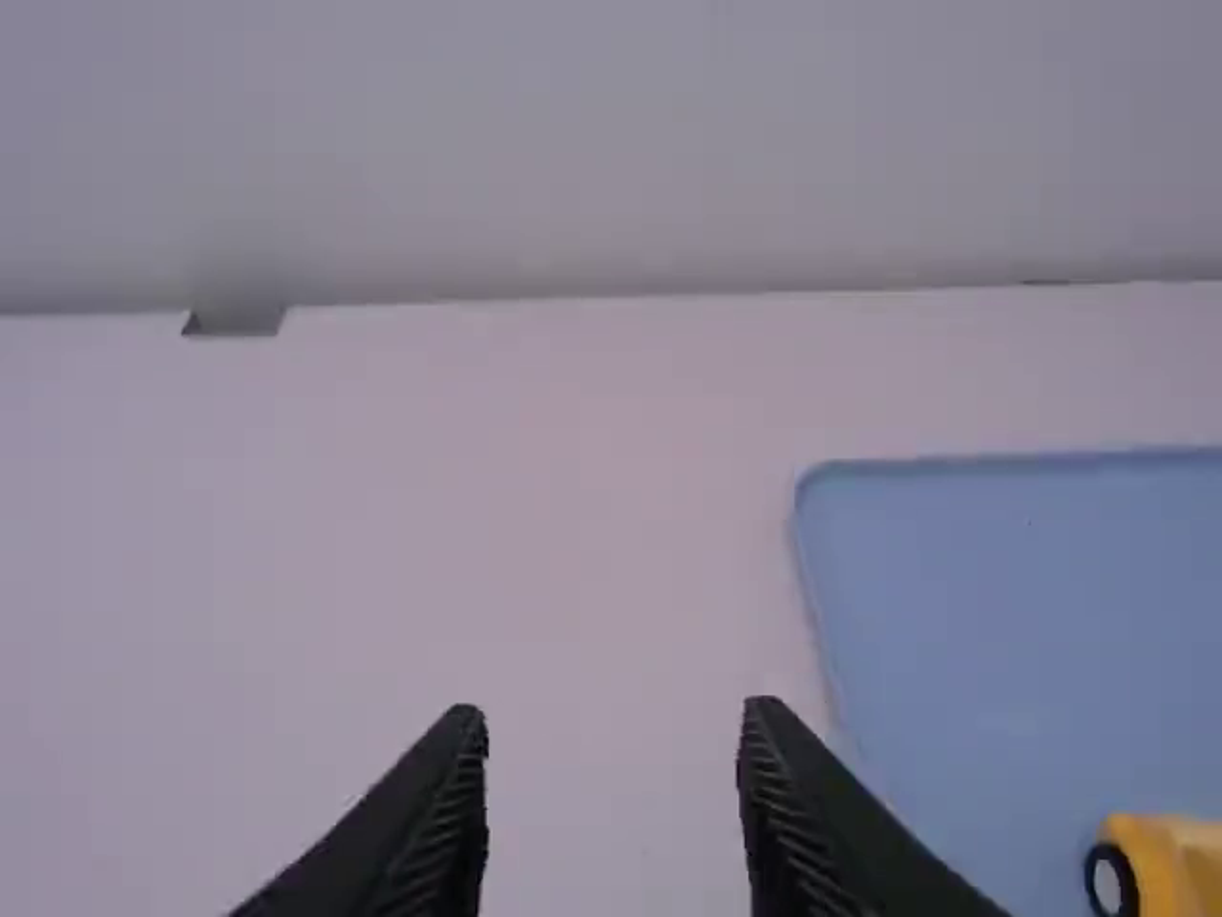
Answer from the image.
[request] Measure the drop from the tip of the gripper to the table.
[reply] 22.1 cm
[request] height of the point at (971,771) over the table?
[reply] 0.0 cm
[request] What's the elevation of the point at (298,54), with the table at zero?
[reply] 15.7 cm
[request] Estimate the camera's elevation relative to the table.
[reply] 31.5 cm
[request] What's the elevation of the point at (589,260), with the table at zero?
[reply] 1.8 cm
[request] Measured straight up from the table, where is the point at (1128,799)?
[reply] 0.0 cm
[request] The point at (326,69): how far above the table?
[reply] 14.9 cm
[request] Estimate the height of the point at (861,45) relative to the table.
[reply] 15.6 cm
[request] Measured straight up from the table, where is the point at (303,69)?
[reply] 14.9 cm
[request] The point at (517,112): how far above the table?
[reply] 12.1 cm
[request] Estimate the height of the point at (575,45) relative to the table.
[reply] 15.8 cm
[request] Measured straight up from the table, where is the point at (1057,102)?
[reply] 12.2 cm
